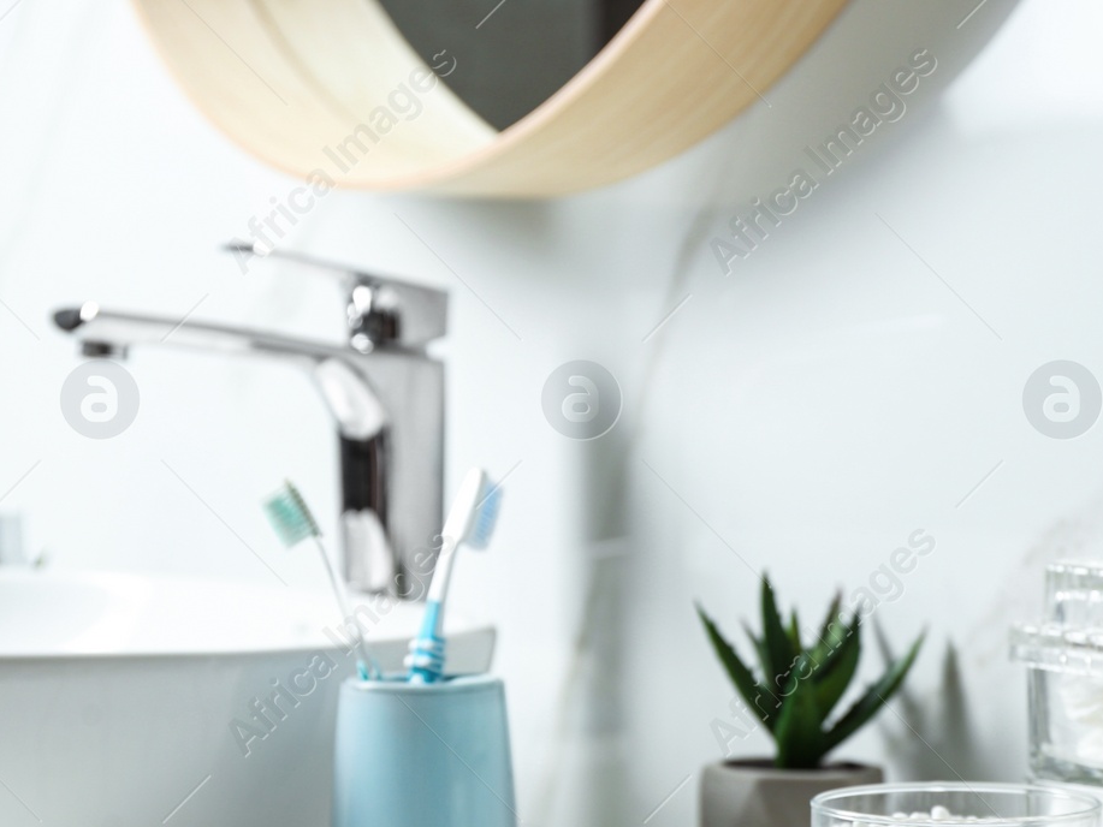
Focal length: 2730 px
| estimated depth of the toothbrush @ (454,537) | 929 millimetres |
